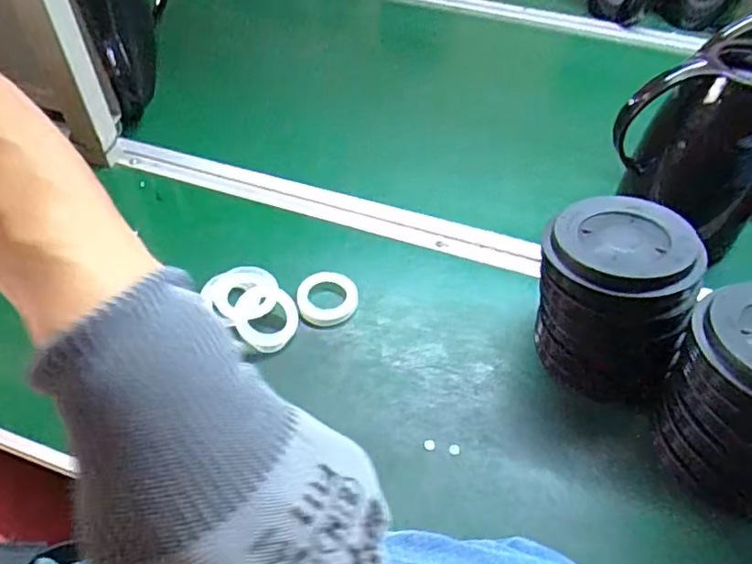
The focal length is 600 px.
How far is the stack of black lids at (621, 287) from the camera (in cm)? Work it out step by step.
Endpoints: (620, 195), (620, 402)
Actual size ≈ 17.8 cm
Apparent size = 402 - 195 = 207 px
Depth = focal length * actual size / apparent size = 600 * 17.8 / 207 = 51.6 cm
